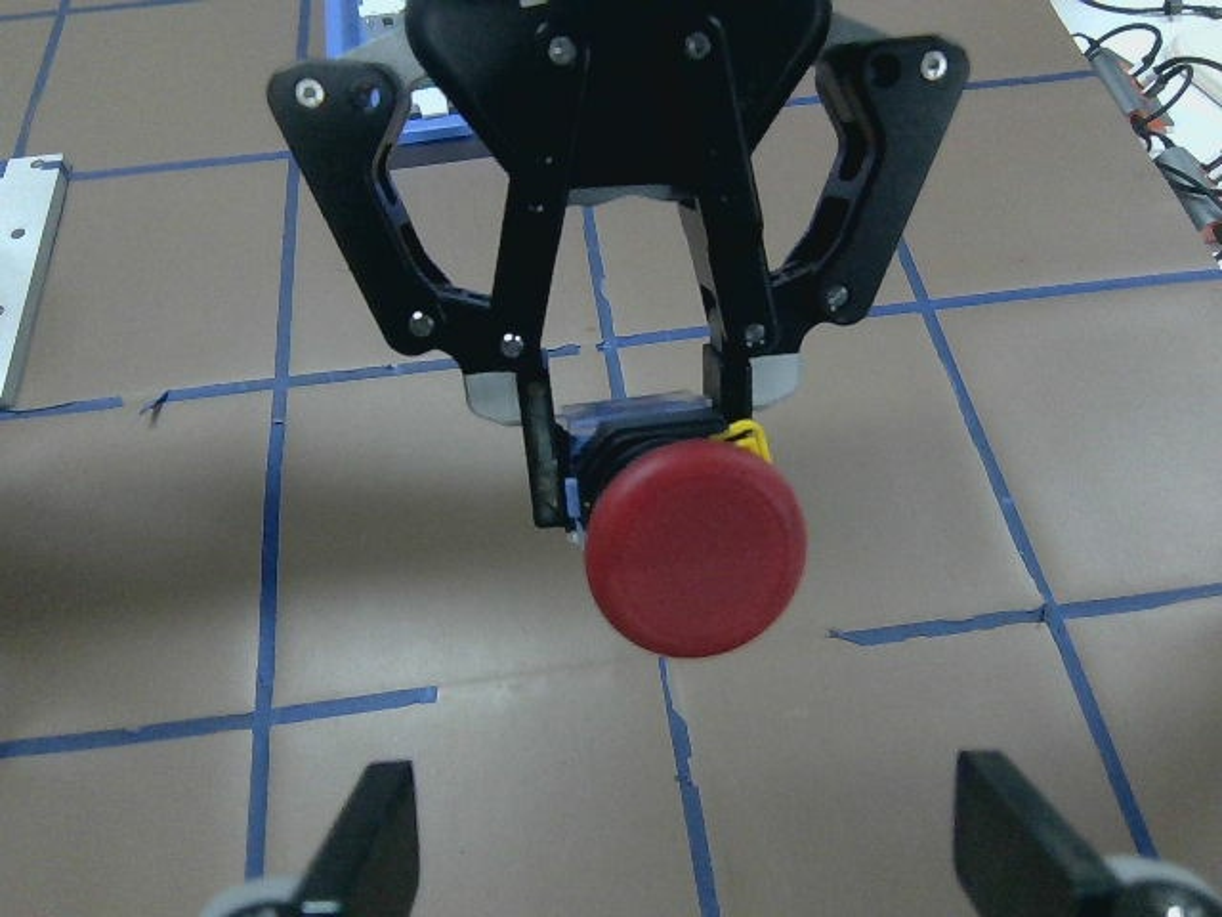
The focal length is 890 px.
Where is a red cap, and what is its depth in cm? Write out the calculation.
Position in the image: (697, 530)
Edge pixels: (587, 548), (804, 548)
Size in the image = 804 - 587 = 217 px
Real size ≈ 4.5 cm
Depth = focal length · real size / size in the image = 890 · 4.5 / 217 = 18.5 cm
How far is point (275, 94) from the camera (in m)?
0.173
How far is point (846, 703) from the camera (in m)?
0.513
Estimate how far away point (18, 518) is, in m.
0.571
